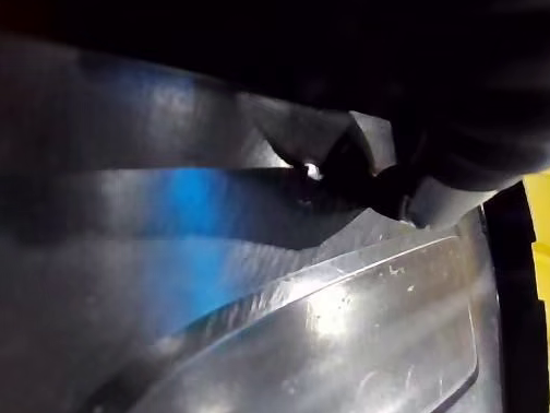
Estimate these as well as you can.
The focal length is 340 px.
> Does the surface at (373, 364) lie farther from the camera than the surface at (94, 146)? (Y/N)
Y
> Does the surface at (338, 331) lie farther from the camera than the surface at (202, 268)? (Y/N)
Y
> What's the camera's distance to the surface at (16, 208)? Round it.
6 cm
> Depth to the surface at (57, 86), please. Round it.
6 cm
